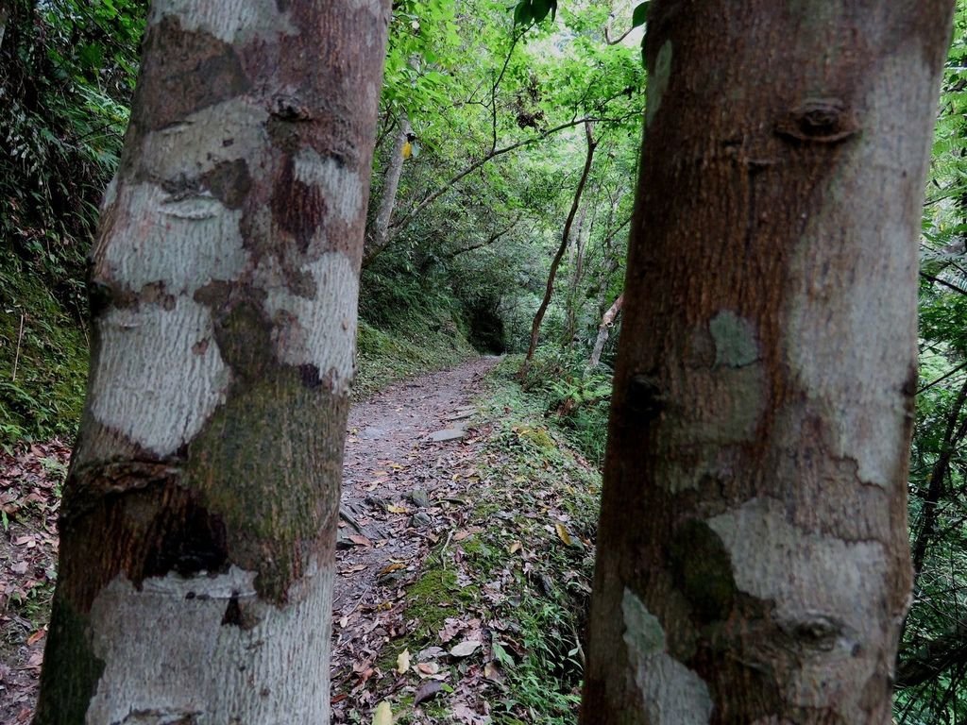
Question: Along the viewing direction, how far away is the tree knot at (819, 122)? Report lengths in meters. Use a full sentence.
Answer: The tree knot at (819, 122) lies at roughly 0.387 m from the camera.

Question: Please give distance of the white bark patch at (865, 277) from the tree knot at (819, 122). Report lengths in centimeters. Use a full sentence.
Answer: Measured point to point, the white bark patch at (865, 277) and the tree knot at (819, 122) are 9.5 cm apart.

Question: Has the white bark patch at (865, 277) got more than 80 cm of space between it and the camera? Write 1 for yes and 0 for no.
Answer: 0

